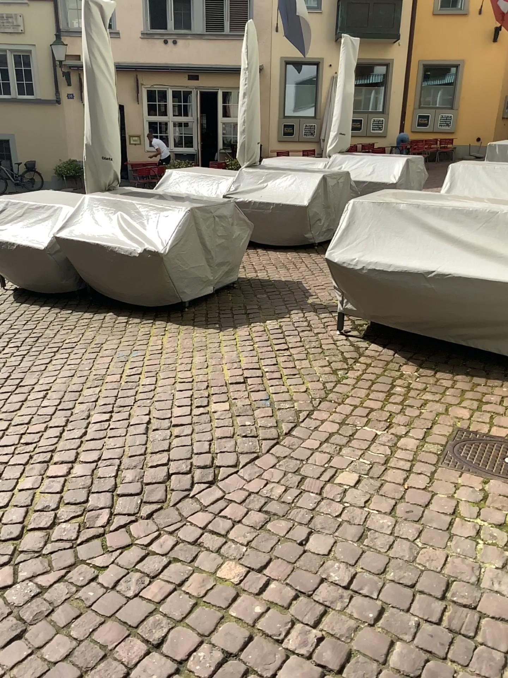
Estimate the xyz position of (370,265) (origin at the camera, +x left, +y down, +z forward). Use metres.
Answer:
(-0.72, -0.41, 3.44)

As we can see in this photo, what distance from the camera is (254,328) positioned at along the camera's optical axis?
169 inches

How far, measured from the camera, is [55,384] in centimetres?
357

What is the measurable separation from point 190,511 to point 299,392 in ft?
3.75

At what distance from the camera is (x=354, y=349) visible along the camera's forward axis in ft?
12.4

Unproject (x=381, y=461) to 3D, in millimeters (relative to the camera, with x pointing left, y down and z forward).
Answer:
(-580, 585, 2551)

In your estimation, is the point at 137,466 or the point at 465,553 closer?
the point at 465,553

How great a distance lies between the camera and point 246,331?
424 centimetres

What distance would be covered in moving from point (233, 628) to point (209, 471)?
88 centimetres

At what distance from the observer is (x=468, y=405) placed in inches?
118

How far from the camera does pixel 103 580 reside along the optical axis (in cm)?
198

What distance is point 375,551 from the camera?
2023 millimetres

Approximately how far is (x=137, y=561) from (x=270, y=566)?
0.49 metres

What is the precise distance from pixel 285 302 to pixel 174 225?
1140mm

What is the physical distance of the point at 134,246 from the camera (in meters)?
4.62

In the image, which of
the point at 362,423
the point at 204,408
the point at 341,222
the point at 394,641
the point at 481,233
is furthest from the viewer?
the point at 341,222

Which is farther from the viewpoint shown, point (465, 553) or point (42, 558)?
point (42, 558)

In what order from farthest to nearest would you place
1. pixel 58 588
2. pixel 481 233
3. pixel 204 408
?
1. pixel 481 233
2. pixel 204 408
3. pixel 58 588

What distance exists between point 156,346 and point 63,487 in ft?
5.49

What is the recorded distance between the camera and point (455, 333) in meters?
3.49

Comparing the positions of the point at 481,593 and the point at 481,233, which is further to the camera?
the point at 481,233

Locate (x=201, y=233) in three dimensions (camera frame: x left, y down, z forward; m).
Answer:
(0.45, -0.85, 4.84)

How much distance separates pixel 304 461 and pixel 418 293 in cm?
137
